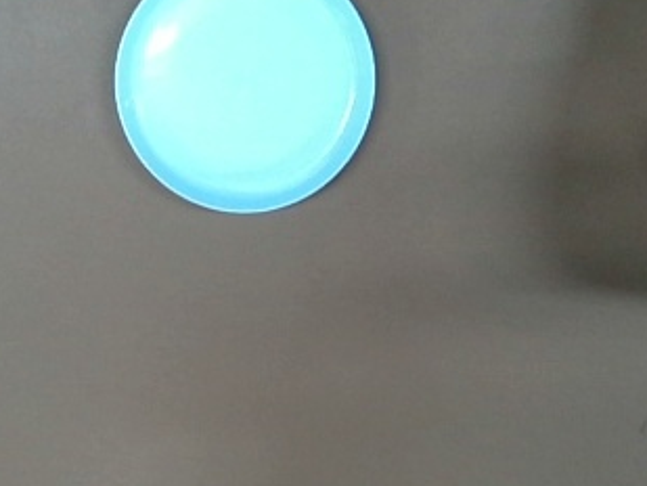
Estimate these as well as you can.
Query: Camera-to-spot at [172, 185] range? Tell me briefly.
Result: Around 588 mm.
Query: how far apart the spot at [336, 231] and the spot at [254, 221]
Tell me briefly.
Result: approx 62 mm
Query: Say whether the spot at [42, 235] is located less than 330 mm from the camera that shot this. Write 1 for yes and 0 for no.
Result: 0
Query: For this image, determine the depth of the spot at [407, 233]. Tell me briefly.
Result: 625 mm.
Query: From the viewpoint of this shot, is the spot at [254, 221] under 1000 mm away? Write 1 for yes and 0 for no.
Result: 1
